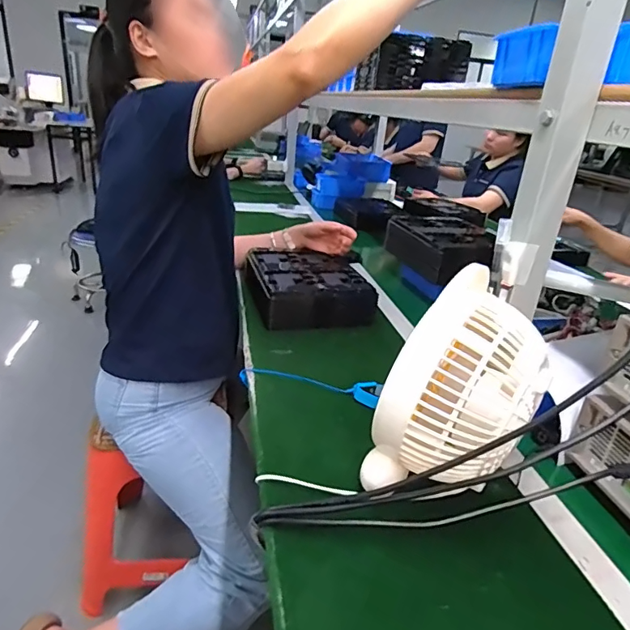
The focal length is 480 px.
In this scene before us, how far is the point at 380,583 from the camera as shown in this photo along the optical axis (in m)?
0.443

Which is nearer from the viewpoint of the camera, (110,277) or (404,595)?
(404,595)

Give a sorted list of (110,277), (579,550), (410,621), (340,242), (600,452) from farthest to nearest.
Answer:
(340,242) → (110,277) → (600,452) → (579,550) → (410,621)

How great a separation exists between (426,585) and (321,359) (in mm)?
454

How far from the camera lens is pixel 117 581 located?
1109mm

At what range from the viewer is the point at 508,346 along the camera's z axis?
470mm

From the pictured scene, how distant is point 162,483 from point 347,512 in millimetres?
581

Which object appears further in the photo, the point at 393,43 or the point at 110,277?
the point at 393,43

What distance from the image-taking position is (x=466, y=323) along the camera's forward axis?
0.470 metres

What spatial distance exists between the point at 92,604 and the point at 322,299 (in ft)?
2.982

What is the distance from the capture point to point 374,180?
220.1cm

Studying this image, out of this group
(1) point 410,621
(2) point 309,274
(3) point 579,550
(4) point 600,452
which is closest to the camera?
(1) point 410,621

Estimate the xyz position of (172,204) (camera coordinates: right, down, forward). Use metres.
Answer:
(-0.241, -0.186, 0.807)

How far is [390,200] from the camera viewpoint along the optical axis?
91.35 inches

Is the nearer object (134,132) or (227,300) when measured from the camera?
(134,132)

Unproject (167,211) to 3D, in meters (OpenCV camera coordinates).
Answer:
(-0.251, -0.175, 0.813)

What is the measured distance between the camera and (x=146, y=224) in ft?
2.697

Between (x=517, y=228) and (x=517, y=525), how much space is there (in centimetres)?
33.5

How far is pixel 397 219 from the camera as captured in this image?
1.248 m

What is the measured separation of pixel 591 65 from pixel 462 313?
11.35 inches

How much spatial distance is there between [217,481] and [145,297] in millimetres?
384

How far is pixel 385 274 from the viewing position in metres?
2.915

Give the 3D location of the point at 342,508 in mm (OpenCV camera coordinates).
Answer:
(28, 192, 476)
